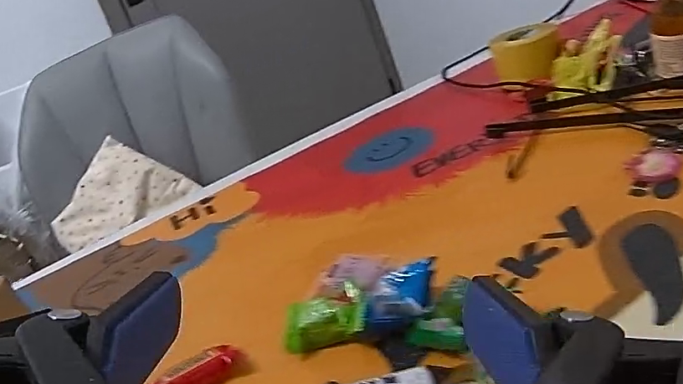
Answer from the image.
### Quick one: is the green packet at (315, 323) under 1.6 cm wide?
nope

